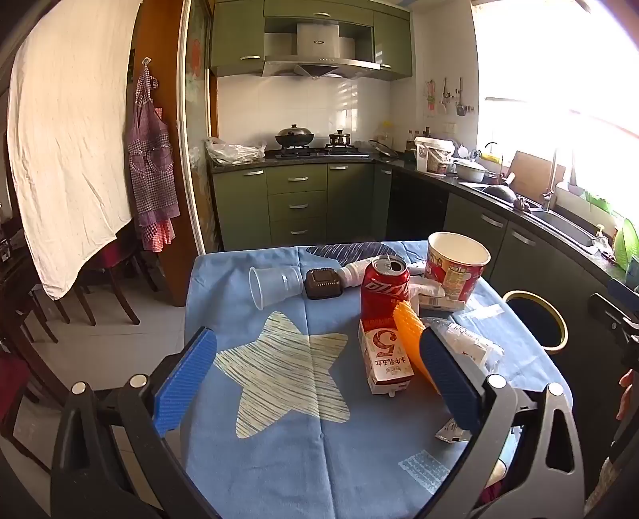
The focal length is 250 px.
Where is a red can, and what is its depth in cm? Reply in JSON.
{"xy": [384, 285], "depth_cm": 33.5}
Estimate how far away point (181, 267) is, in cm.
131.5
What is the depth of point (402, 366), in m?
0.28
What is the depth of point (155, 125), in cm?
86.7
